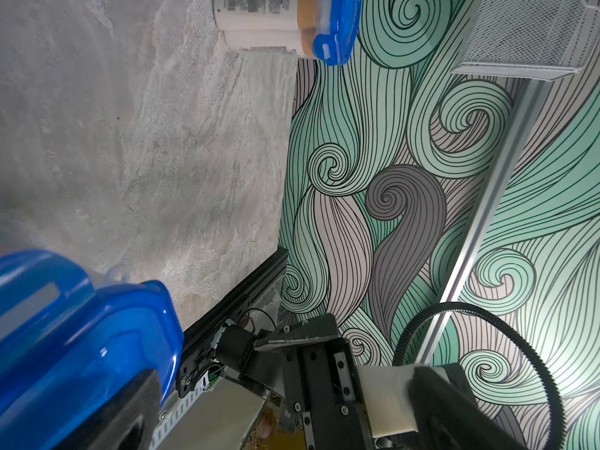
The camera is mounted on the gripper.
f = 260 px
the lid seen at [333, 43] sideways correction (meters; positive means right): 0.048
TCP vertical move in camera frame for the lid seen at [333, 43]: up
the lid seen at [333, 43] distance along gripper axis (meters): 0.234
